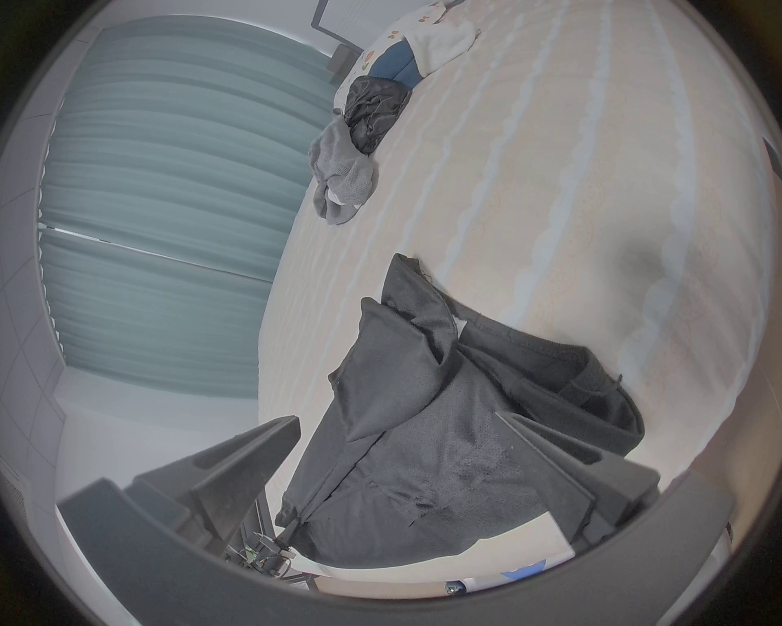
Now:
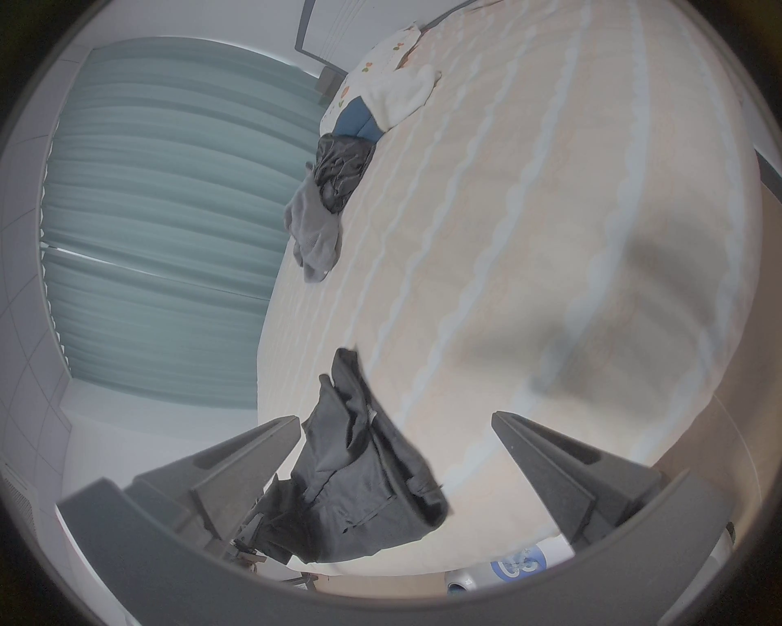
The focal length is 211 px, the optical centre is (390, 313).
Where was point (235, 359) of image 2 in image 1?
[235, 346]
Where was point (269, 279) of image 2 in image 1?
[275, 260]
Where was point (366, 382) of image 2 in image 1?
[441, 290]
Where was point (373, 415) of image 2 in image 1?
[461, 325]
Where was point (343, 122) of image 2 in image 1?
[380, 66]
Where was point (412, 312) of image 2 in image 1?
[509, 185]
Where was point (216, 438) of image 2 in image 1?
[214, 429]
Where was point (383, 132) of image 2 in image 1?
[421, 77]
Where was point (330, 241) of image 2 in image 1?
[366, 170]
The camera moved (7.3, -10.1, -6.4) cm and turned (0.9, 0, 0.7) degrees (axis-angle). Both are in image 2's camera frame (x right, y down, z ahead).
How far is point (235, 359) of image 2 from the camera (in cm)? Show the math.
Match in image 1: (235, 346)
Lens distortion: too large to triangulate
Depth by eye: about 175.3 cm
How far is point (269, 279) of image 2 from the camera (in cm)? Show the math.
Match in image 1: (275, 260)
Lens distortion: too large to triangulate
Depth by eye: about 156.4 cm
